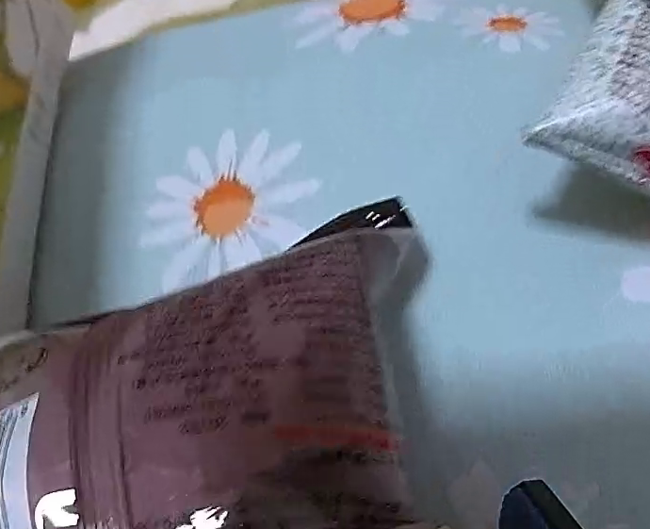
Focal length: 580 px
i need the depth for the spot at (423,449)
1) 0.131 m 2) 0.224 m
1

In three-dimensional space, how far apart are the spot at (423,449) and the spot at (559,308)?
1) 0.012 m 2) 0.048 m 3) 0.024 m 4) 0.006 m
2

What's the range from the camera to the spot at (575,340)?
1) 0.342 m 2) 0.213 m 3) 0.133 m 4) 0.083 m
3

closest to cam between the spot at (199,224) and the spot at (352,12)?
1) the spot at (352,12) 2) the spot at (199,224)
2

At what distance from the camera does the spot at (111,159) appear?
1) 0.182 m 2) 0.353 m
1

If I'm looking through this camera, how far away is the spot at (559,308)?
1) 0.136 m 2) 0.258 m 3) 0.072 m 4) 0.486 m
1

